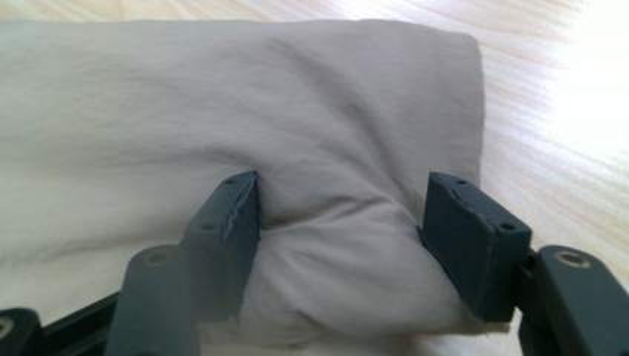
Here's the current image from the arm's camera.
A straight line from the spot at column 109, row 107 to the cloth at column 223, row 95 would be 5 cm long.
As far as I can tell, the spot at column 282, row 338 is 9 cm from the camera.
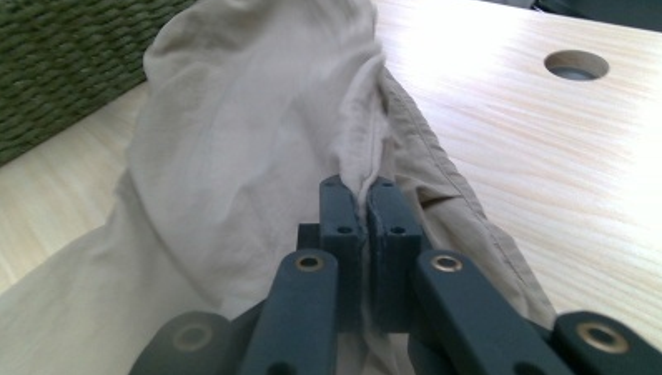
A straight line from the spot at column 558, row 117 to the cloth at column 247, row 150 would be 24 cm long.
As far as I can tell, the spot at column 433, row 34 is 39 cm from the camera.
